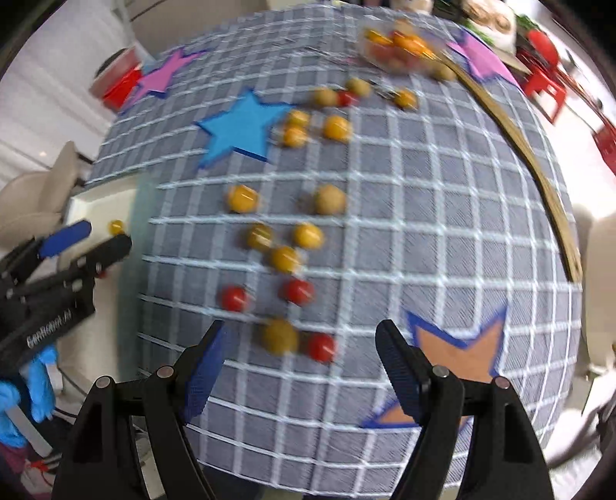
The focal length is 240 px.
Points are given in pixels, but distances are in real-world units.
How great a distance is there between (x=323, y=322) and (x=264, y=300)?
0.051 m

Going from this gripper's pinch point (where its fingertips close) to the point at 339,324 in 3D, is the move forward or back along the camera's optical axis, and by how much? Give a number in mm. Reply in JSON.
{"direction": "forward", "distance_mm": 47}

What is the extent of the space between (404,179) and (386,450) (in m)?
0.239

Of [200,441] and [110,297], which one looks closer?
[200,441]

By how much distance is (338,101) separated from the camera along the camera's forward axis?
20.0 centimetres

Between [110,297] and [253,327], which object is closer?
[253,327]

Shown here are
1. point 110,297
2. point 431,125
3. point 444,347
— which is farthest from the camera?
point 110,297

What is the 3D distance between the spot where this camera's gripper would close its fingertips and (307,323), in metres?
0.053

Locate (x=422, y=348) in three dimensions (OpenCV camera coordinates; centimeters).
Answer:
(9.5, 6.8, 16.1)

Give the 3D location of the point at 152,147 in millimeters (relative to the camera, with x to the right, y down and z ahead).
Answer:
(-210, -161, 254)

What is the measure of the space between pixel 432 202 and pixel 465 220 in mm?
36

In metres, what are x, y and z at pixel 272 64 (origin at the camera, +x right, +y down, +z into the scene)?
(-0.043, -0.276, 0.243)

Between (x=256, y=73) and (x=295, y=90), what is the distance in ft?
0.266

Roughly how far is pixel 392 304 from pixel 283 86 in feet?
0.884

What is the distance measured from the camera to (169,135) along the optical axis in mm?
251

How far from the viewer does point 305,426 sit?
0.539 ft

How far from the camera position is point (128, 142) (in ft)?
0.894

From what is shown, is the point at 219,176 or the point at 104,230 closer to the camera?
the point at 219,176

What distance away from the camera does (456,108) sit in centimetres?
18.8

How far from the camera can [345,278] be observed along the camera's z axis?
182 mm

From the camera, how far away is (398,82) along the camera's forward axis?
20.6 centimetres

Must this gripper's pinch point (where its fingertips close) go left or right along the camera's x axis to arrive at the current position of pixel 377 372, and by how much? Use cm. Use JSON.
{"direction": "right", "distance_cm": 5.8}

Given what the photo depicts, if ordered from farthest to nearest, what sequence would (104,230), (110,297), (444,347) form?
(104,230), (110,297), (444,347)

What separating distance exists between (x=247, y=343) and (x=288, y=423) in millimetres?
80

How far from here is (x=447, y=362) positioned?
0.155 meters

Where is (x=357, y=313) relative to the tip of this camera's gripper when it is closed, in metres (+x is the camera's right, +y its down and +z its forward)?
(0.041, 0.003, 0.046)

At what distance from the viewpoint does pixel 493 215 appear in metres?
0.166
